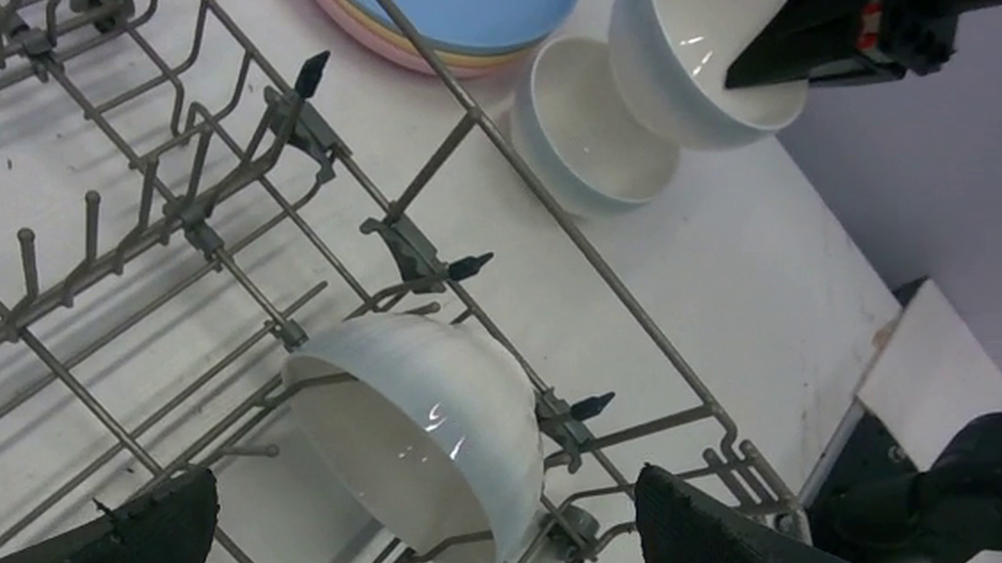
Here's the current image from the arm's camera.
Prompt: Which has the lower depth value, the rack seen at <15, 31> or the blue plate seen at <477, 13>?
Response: rack

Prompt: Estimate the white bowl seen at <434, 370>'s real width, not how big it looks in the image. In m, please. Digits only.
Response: 0.098

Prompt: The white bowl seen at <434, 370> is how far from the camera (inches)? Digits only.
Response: 9.2

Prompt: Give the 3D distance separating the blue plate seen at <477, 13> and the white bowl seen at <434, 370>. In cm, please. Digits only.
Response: 34.0

